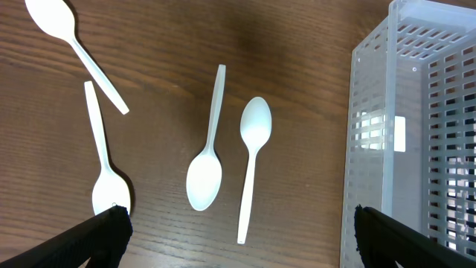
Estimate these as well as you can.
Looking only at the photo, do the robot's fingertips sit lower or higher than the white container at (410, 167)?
Lower.
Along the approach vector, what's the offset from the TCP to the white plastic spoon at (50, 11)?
~23.2 cm.
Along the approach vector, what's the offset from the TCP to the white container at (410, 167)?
~18.6 cm.
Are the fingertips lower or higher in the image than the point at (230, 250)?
Higher.
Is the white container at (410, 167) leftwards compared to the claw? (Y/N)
N.
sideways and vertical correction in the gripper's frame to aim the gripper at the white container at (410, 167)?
Right: 21.9 cm and down: 9.9 cm.
